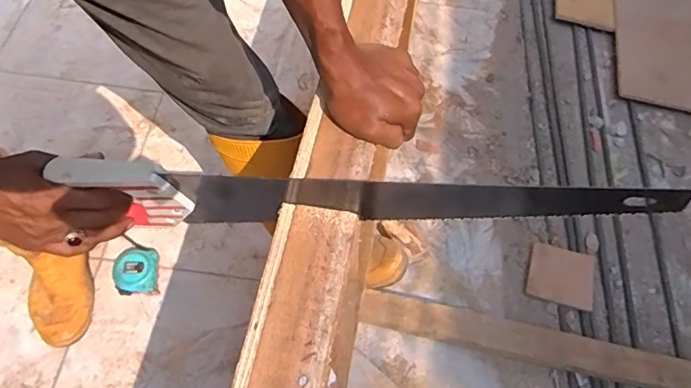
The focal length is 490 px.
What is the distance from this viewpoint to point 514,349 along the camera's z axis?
0.84 metres

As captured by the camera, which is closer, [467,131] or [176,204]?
[176,204]

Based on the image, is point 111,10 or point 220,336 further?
point 220,336

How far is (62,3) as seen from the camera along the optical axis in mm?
1218

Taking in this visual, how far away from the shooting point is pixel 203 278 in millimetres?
923

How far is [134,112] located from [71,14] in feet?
1.17

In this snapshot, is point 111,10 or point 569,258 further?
point 569,258

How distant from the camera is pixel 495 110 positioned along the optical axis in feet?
3.78

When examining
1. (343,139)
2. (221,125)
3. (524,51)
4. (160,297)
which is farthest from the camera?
(524,51)

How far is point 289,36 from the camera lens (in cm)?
122.3

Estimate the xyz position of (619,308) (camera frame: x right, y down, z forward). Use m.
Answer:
(0.518, 0.217, 0.931)

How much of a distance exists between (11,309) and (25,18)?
2.406 ft

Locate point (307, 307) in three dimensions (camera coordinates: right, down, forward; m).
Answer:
(-0.031, 0.091, 0.394)

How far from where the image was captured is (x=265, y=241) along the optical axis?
3.198 ft

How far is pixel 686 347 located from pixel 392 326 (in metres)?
0.55

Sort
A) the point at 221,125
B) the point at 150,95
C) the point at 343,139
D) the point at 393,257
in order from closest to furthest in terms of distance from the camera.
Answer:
the point at 343,139
the point at 221,125
the point at 393,257
the point at 150,95

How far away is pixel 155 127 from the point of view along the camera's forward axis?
107.6cm

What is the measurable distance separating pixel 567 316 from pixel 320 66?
727 mm

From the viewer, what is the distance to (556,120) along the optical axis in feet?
3.75

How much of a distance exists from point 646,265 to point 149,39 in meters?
0.98

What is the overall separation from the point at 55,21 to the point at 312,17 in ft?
3.60

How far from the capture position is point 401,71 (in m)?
0.46

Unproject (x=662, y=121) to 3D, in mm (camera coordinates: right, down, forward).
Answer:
(743, -170, 1152)
